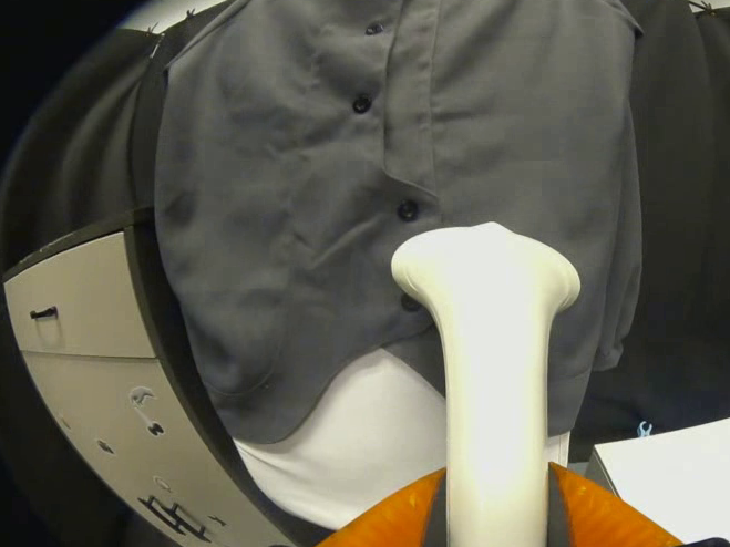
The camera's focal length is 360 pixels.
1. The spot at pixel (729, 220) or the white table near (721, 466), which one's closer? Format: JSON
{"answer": "white table near (721, 466)"}
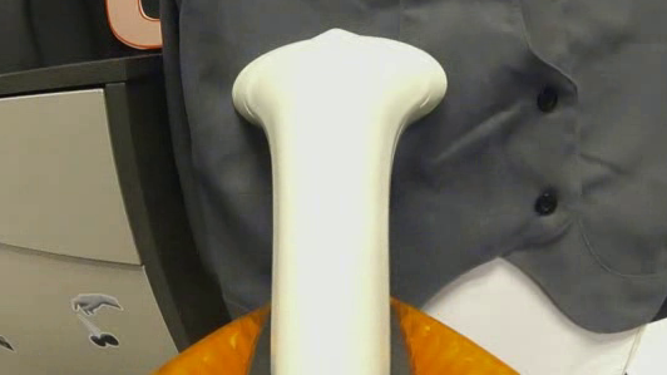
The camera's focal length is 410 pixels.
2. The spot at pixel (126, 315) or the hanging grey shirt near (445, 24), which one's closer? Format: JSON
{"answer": "hanging grey shirt near (445, 24)"}
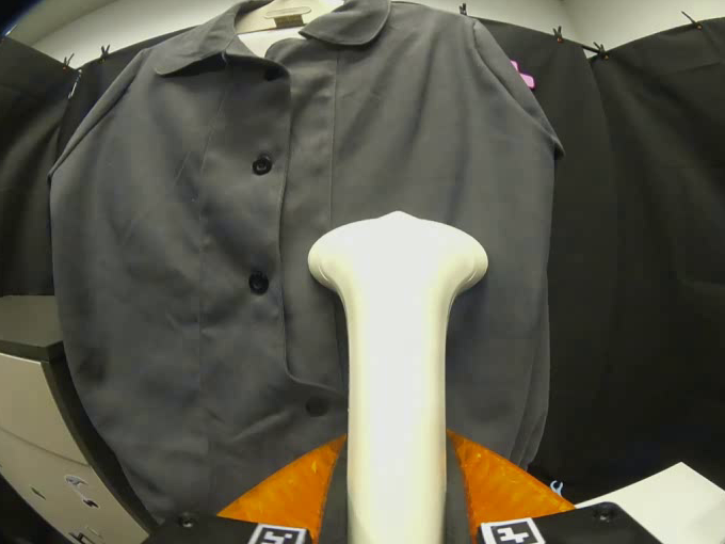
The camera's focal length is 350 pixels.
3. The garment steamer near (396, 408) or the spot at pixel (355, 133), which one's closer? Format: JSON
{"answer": "garment steamer near (396, 408)"}
